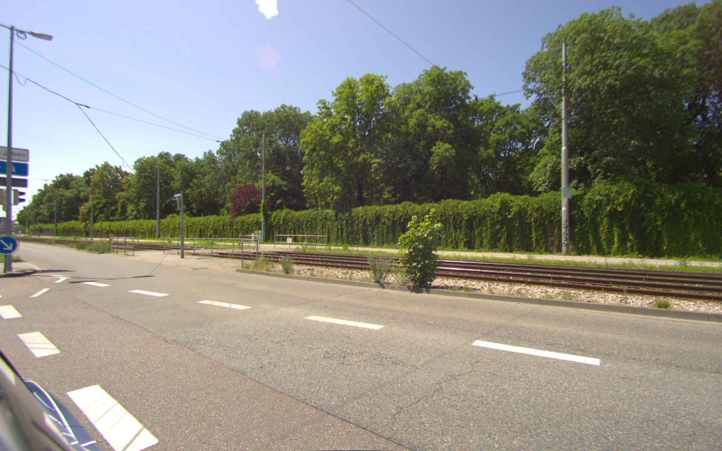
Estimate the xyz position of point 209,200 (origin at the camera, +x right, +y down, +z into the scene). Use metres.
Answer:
(-21.56, -3.39, 55.51)

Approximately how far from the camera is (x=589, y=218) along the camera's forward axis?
18462mm

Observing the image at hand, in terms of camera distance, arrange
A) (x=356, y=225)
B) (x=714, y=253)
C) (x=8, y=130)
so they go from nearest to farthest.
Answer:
(x=8, y=130) < (x=714, y=253) < (x=356, y=225)

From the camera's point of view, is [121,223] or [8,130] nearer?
[8,130]

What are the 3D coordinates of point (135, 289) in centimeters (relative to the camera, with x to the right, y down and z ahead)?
(-570, 164, 971)

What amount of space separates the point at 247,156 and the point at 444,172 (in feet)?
78.4

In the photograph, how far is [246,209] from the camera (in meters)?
40.0

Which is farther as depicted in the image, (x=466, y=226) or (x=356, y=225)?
(x=356, y=225)

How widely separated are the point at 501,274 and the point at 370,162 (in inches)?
774

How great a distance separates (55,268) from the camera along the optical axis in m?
15.8

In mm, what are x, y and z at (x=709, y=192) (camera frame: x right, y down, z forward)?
(14857, -1281, 15735)

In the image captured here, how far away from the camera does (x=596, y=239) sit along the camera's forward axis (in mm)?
18424

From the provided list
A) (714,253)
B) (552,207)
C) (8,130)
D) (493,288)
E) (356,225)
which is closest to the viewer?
(493,288)

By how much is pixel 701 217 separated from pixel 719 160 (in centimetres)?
686

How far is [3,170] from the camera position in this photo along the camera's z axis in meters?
14.8

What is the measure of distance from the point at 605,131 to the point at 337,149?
18776 mm

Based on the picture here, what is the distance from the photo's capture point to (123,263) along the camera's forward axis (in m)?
17.9

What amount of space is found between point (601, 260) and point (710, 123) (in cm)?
1474

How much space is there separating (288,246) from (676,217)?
2526 cm

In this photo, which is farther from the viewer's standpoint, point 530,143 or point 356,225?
point 530,143

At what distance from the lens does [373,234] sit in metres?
27.6

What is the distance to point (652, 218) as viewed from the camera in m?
16.8

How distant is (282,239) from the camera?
34491 millimetres
